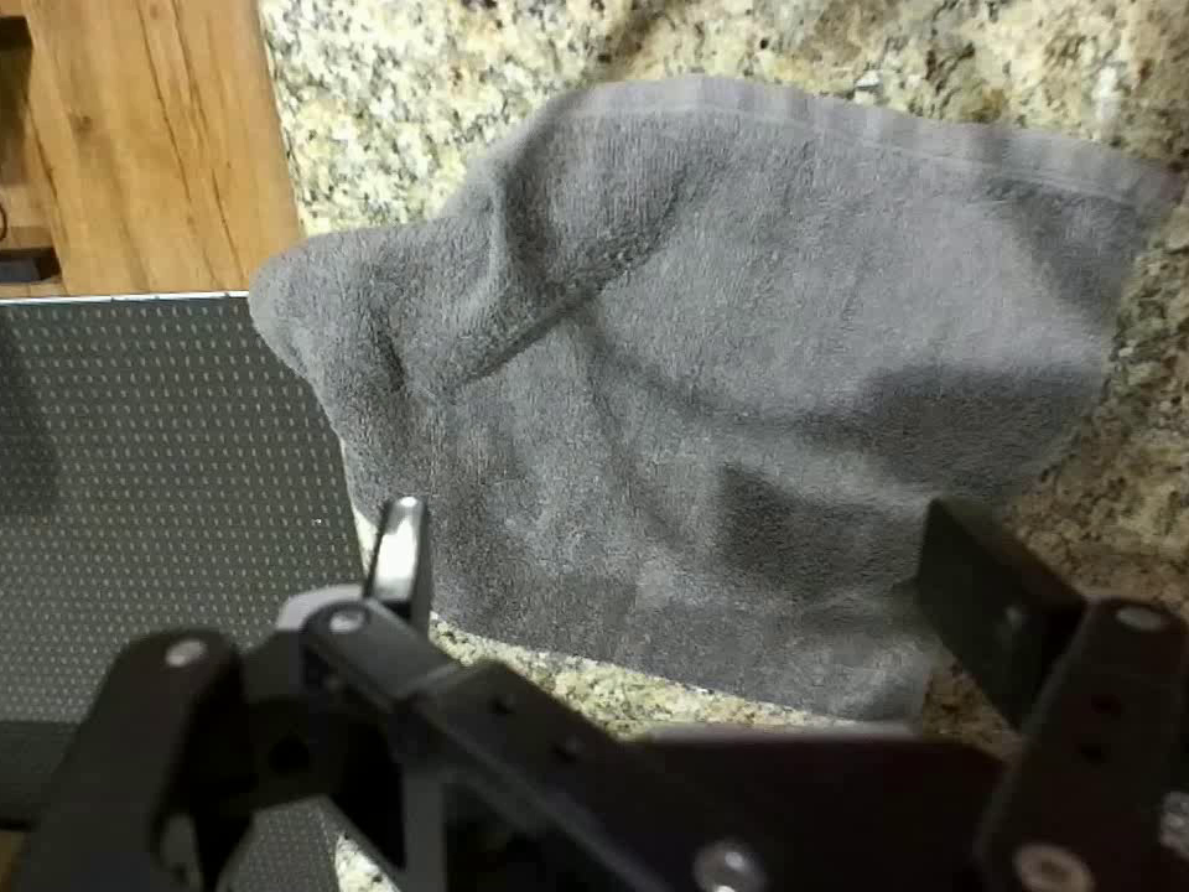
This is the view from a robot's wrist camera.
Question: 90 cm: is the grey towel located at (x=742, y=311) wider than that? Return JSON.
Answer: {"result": false}

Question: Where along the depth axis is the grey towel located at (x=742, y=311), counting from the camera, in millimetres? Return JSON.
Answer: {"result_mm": 372}

